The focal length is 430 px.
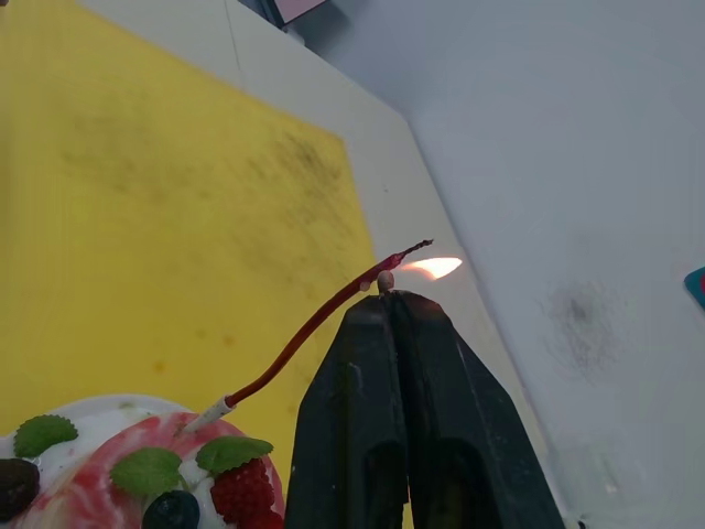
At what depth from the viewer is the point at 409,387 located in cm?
7.1

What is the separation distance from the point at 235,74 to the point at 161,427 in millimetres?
404

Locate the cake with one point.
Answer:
[121, 473]

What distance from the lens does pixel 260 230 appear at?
333mm

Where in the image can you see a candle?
(321, 321)

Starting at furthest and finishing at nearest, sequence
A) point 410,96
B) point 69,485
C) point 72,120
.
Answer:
1. point 410,96
2. point 72,120
3. point 69,485

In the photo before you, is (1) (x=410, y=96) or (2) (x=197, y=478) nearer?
(2) (x=197, y=478)

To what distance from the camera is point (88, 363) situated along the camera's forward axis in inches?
7.74

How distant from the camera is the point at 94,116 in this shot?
27.4cm

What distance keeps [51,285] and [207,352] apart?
0.279 ft

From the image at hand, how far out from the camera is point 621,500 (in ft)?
1.575

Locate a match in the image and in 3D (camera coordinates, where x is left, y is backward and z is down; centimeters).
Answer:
(383, 282), at (-0.8, -10.7, 0.5)

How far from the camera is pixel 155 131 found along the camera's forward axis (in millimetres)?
306

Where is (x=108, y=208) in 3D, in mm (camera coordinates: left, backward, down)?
(142, -247, -30)

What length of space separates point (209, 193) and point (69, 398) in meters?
0.172

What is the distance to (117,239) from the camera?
24.1 centimetres

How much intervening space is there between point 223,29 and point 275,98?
9.7 cm

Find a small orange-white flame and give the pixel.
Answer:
[434,267]

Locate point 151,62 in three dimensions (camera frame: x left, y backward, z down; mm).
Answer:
(162, -342, -160)

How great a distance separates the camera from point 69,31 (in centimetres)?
29.7

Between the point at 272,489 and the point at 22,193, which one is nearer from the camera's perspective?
the point at 272,489
